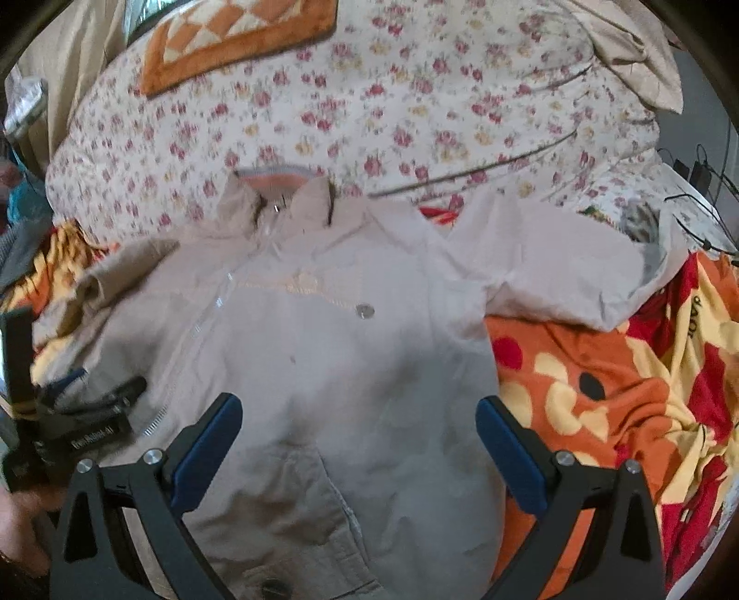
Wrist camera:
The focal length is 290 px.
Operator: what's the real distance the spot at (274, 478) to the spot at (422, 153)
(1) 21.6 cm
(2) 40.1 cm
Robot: 2
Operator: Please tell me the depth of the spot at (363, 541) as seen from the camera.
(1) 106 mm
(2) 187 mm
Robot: 1
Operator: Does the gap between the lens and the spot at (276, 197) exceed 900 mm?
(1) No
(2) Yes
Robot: 1
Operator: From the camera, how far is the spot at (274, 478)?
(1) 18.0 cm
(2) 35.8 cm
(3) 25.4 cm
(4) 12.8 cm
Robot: 4
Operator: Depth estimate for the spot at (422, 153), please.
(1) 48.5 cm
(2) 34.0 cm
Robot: 2
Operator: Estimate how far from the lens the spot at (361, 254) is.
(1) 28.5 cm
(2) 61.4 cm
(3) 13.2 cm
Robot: 1
